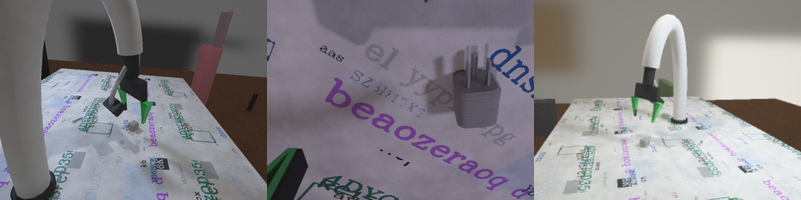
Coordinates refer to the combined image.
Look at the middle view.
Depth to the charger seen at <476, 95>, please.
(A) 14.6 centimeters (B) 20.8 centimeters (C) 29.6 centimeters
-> A
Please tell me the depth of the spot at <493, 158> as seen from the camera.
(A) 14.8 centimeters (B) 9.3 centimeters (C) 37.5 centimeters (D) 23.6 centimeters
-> D
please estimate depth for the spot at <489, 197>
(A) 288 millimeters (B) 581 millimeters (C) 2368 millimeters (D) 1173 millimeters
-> A
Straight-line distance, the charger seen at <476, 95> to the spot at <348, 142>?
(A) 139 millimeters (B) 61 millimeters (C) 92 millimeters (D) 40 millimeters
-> A
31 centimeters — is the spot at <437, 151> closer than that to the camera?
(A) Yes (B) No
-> A
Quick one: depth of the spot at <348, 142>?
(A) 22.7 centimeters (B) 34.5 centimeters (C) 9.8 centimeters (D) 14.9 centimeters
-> A
